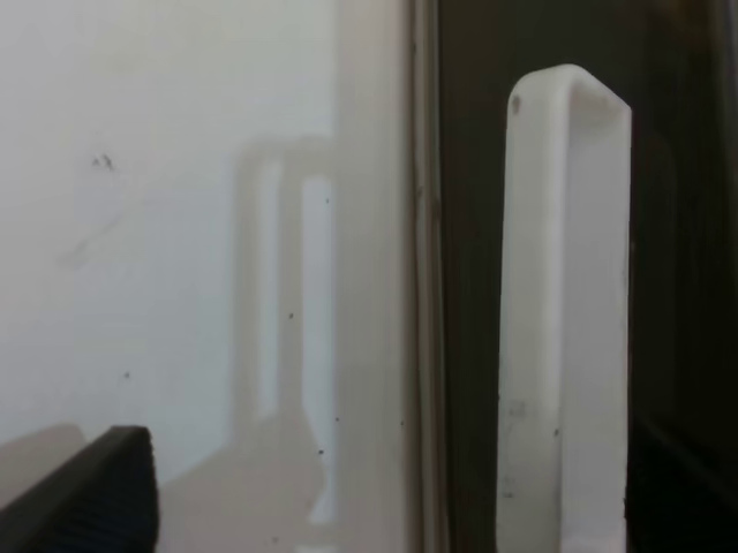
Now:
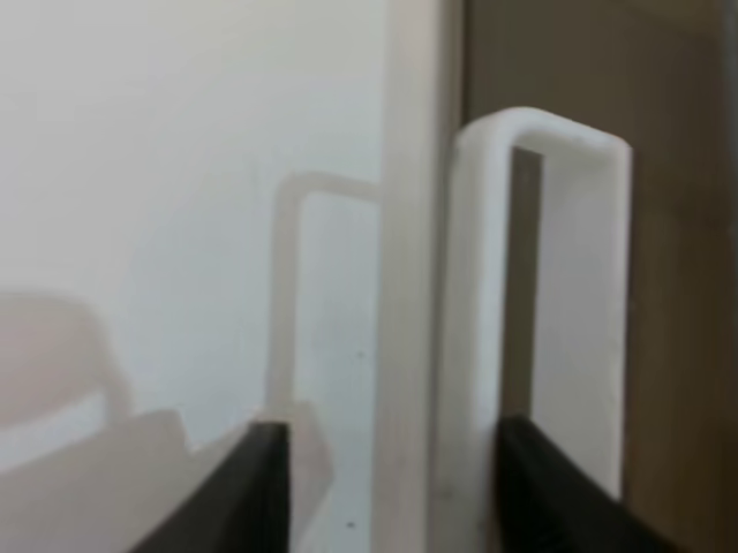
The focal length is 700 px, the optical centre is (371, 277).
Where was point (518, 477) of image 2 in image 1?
on the gripper
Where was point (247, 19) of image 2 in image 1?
out of view
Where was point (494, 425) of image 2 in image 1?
on the gripper
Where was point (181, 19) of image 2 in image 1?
out of view
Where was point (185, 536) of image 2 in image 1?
on the gripper
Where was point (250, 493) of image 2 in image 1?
on the gripper
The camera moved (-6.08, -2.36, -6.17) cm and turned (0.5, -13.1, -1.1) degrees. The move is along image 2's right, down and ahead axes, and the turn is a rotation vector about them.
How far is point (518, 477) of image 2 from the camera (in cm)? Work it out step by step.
In image 1: it moves with the camera, so can't triangulate
Depth ≈ 10.0 cm
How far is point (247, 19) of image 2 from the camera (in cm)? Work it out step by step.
In image 1: out of view, so can't triangulate
Depth ≈ 15.7 cm
